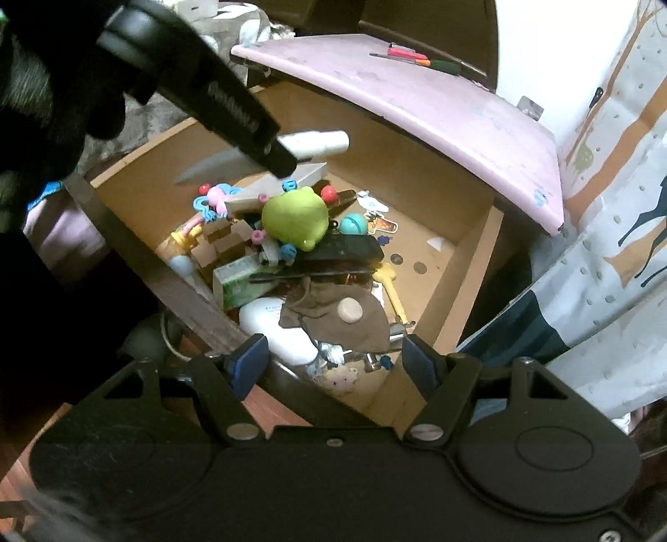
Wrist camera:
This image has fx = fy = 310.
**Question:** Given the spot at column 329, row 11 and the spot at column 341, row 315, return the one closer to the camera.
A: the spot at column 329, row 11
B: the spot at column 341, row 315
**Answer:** B

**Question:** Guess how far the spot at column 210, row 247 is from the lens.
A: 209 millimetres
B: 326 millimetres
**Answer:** B

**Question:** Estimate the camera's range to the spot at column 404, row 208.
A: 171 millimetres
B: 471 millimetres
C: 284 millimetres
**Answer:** B

